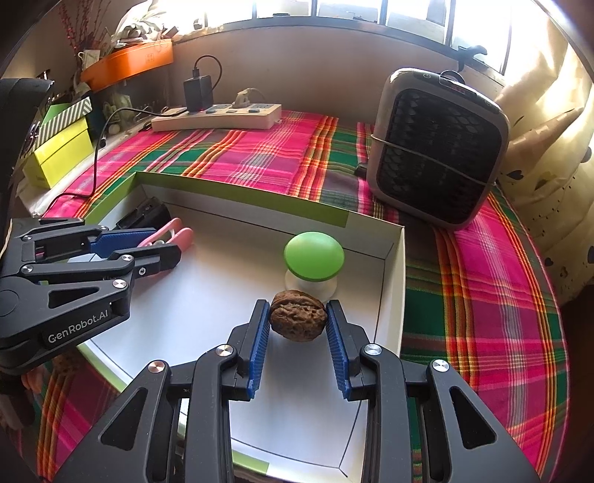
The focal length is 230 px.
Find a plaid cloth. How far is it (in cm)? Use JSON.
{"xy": [481, 309], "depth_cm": 13.5}
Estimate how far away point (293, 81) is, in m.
0.395
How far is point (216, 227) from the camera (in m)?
0.174
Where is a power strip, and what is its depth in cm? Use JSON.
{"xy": [256, 116], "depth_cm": 30.6}
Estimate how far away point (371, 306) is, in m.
0.136
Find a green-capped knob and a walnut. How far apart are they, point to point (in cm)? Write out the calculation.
Green-capped knob: at (314, 257), depth ≈ 12.1 cm
Walnut: at (297, 315), depth ≈ 10.6 cm
Offset across the image ≈ 2.9 cm
Depth offset = 12.1 − 10.6 = 1.5 cm
Straight-line distance = √(offset across the image² + depth offset²) = √(2.9² + 1.5²) = 3.3 cm
